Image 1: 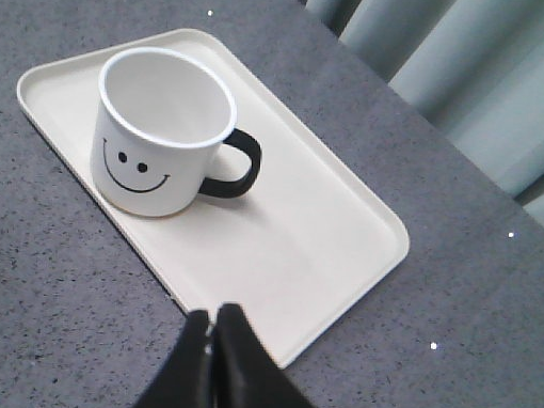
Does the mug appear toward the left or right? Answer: left
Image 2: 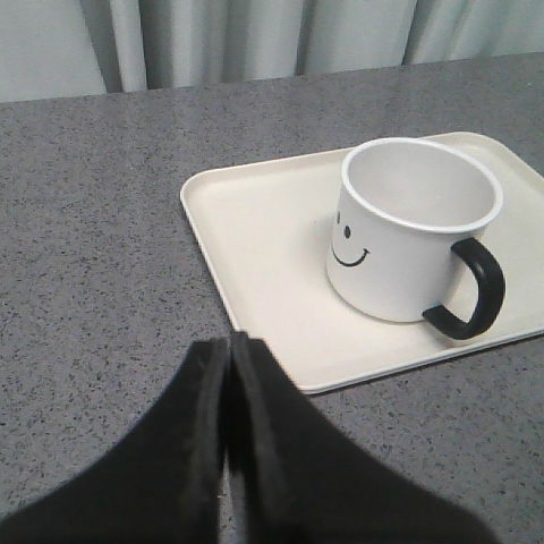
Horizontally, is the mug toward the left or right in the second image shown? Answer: right
